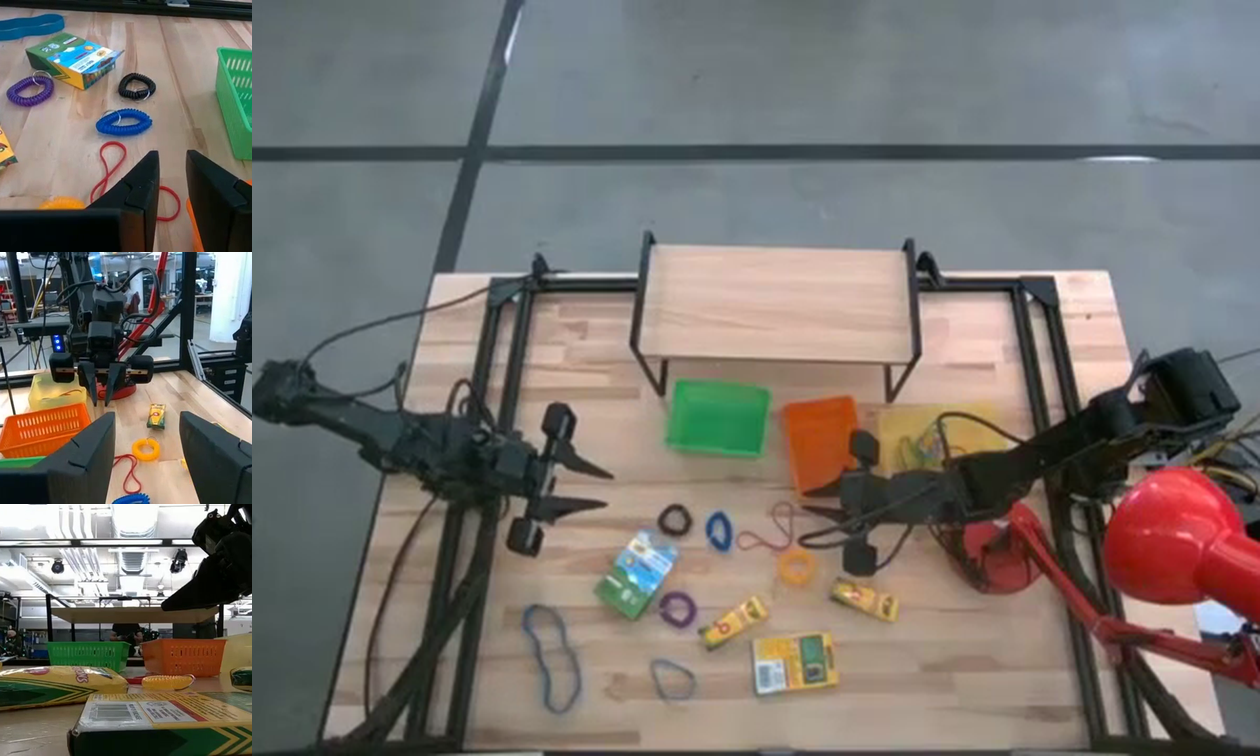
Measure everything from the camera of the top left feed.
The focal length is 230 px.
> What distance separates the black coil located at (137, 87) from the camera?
approx. 314 mm
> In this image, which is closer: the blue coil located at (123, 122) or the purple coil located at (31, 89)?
the blue coil
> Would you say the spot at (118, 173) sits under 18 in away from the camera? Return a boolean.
true
